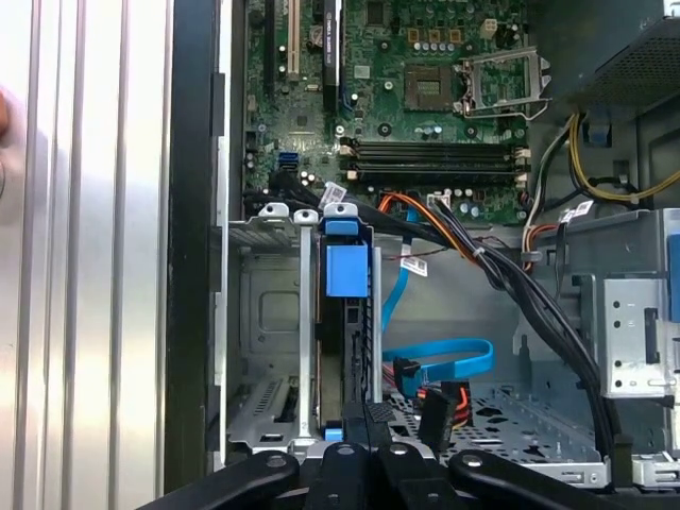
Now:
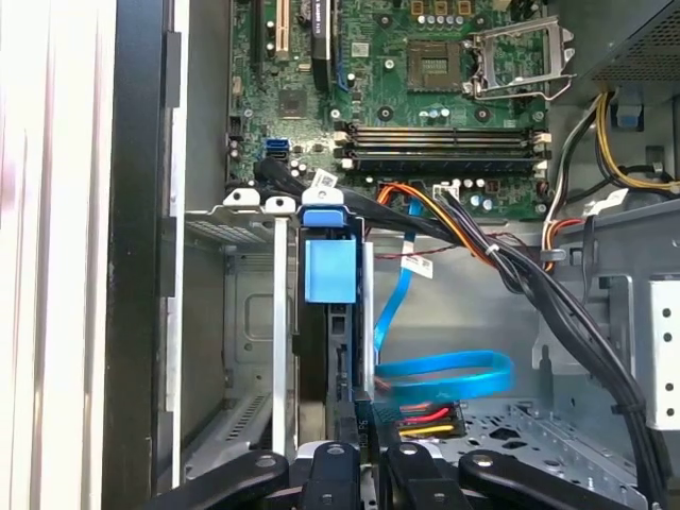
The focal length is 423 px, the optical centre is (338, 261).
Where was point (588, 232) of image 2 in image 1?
[560, 237]
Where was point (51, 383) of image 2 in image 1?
[81, 371]
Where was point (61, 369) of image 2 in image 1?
[90, 359]
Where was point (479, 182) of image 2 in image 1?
[468, 191]
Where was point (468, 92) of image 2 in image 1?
[458, 111]
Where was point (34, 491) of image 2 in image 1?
[67, 469]
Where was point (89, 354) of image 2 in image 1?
[116, 345]
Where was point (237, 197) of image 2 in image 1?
[270, 209]
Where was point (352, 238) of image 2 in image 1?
[363, 243]
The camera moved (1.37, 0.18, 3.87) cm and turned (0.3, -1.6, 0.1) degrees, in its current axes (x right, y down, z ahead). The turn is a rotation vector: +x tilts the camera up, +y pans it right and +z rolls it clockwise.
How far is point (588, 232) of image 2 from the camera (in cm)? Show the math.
Match in image 1: (560, 237)
Lens distortion: small
Without the rotation = (560, 237) rotated by (-0.3, 1.6, -0.1) degrees = (575, 238)
Parallax in x = 575 − 588 = -13 px
Pixels from centre = 575 − 338 = 237 px
Depth = (focal length × move right − pixels from centre × move ahead) / parallax = (423 × 1.37 − 237 × 3.87) / (-13) = (579.51 − 917.19) / (-13) = -337.68 / (-13) = 26.0 cm
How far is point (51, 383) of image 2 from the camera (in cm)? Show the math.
Match in image 1: (81, 371)
Lens distortion: small
Without the rotation = (81, 371) rotated by (-0.3, 1.6, -0.1) degrees = (97, 372)
Parallax in x = 97 − 51 = 46 px
Pixels from centre = 97 − 338 = -241 px
Depth = (focal length × move right − pixels from centre × move ahead) / parallax = (423 × 1.37 − (-241) × 3.87) / 46 = (579.51 − (-932.67)) / 46 = 1512.18 / 46 = 32.9 cm
